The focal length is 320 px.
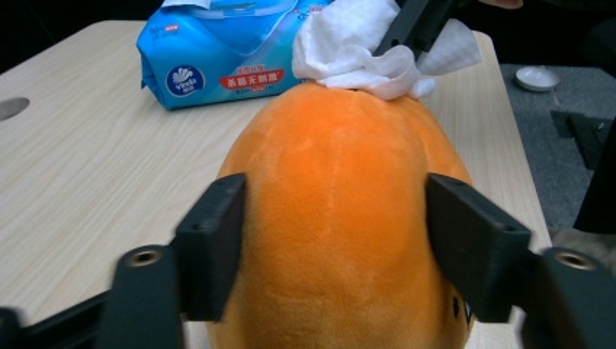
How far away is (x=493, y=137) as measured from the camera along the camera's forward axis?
0.847 ft

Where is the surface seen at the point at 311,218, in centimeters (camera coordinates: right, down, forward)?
(0.1, 1.1, 7.8)

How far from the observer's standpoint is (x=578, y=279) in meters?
0.058

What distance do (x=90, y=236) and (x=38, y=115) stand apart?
20.6 centimetres

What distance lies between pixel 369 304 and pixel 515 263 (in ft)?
0.106

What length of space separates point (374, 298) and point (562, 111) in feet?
5.188

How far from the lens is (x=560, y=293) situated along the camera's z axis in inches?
2.15

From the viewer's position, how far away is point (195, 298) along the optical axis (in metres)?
0.067

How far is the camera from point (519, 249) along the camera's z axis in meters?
0.066

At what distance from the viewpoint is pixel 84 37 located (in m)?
0.475

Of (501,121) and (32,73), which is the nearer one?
(501,121)

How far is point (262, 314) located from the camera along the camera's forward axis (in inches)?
3.00

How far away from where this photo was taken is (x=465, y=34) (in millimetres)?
139

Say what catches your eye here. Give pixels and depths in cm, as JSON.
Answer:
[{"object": "orange plush toy", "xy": [340, 211], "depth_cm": 7.7}, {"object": "wipe", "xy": [363, 51], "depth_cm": 11.6}]

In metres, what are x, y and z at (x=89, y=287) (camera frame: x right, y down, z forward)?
(-0.134, 0.069, 0.192)

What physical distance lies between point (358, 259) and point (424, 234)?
2.4 centimetres

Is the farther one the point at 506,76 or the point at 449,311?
the point at 506,76

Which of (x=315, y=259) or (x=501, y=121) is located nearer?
(x=315, y=259)
